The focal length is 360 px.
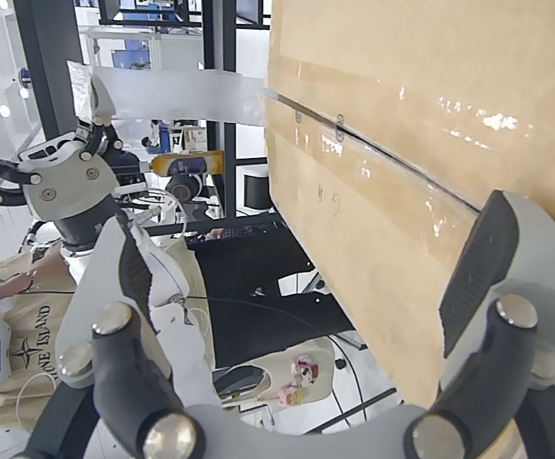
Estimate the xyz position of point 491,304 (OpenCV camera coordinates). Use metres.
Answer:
(0.045, 0.017, 0.074)

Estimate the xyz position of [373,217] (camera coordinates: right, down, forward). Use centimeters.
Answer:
(4.7, -0.4, 18.0)

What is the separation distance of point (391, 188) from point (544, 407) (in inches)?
4.11

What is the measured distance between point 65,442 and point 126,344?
21 mm

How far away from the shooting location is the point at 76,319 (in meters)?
0.093

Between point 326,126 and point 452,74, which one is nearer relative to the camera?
point 452,74

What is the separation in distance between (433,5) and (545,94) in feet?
0.192

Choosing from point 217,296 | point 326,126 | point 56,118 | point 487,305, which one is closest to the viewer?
point 487,305

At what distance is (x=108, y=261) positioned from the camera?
103mm

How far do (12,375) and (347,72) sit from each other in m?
0.975

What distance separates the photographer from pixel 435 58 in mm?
118

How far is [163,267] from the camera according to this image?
41.5cm

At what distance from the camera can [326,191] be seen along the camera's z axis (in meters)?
0.232

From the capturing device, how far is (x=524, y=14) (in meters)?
0.083

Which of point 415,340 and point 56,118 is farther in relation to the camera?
point 56,118

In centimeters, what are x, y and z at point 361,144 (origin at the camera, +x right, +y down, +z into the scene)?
(4.2, -4.2, 18.0)

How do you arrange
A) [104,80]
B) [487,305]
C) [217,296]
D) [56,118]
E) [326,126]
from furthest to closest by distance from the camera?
[217,296]
[56,118]
[104,80]
[326,126]
[487,305]

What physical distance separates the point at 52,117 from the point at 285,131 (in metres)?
0.578

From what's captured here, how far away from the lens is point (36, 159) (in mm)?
337

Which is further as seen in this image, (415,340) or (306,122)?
(306,122)

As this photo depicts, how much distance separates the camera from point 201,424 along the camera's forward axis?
6.6cm

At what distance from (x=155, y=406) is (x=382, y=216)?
0.129 metres

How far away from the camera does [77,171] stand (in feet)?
1.086
